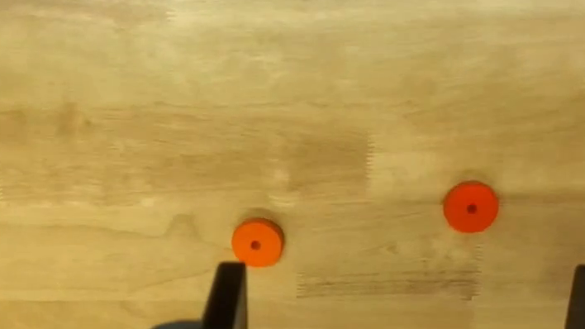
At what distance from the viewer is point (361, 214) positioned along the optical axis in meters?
0.433

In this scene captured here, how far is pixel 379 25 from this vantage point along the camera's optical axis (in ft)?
1.314

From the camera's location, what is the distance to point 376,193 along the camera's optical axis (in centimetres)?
42.9

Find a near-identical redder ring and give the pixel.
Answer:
(470, 207)

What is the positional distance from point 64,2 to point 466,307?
0.353 meters

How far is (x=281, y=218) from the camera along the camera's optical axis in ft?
1.432

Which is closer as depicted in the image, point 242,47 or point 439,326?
point 242,47

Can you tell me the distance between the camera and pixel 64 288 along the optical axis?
459 mm

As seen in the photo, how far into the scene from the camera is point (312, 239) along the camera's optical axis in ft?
1.441

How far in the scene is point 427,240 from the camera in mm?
436

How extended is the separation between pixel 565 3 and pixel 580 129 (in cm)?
8.3

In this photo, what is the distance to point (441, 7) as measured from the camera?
0.396 meters

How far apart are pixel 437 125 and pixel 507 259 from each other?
114mm

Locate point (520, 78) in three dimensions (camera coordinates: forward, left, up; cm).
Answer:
(40.5, -15.0, 5.6)

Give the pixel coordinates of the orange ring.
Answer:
(256, 244)

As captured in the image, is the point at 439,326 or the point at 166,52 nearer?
the point at 166,52

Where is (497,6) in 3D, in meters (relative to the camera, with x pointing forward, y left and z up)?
(0.394, -0.130, 0.100)

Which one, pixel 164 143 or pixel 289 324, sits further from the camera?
pixel 289 324

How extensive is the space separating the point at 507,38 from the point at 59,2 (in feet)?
0.957
